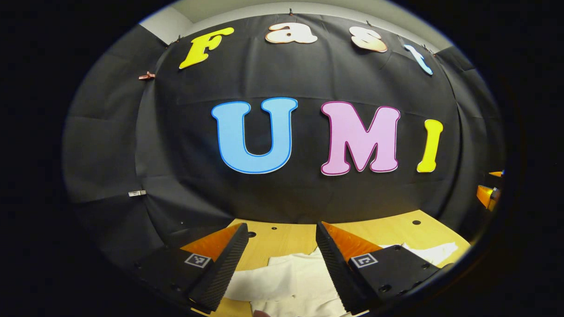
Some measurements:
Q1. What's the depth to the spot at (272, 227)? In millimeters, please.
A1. Maybe 655 millimeters.

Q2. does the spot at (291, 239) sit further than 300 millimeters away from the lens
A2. Yes

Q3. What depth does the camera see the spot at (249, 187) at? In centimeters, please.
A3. Estimated at 60.9 centimeters.

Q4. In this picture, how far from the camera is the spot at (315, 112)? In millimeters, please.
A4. Roughly 500 millimeters.

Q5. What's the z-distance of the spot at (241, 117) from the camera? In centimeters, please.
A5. It's about 52.6 centimeters away.

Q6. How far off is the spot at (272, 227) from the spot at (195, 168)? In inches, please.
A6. Approximately 19.3 inches.

